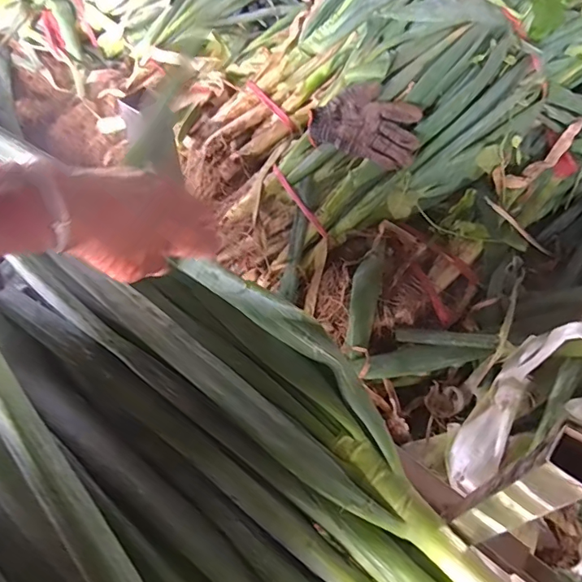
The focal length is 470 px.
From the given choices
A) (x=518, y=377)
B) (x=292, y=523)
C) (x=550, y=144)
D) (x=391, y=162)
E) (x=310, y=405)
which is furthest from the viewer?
(x=550, y=144)

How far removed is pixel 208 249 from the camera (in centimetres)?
34.8

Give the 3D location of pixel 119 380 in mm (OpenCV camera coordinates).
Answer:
(-140, 73, 385)

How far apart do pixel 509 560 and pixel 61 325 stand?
0.440m

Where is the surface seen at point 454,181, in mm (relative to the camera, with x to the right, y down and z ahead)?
(269, -179, 771)

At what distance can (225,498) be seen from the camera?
14.50 inches

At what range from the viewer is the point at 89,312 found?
0.386 meters

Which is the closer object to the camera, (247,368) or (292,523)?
(292,523)

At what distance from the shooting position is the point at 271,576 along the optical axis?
36.1 centimetres

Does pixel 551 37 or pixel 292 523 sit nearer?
pixel 292 523

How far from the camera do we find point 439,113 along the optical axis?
28.34 inches

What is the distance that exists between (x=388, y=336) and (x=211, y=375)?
409mm

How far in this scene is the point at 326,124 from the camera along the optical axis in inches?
29.03

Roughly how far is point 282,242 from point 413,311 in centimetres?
23.3

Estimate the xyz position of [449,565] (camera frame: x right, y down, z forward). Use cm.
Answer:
(12.3, 21.3, 36.5)

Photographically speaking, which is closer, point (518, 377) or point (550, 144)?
point (518, 377)

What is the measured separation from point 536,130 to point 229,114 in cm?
56.1

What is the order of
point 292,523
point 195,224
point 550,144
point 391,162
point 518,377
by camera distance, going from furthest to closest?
1. point 550,144
2. point 391,162
3. point 518,377
4. point 292,523
5. point 195,224

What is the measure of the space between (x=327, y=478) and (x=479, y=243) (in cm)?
53.9

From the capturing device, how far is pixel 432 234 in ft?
2.507

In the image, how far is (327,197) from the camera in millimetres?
752

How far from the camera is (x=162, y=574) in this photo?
349 millimetres

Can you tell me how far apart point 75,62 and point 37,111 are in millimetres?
130
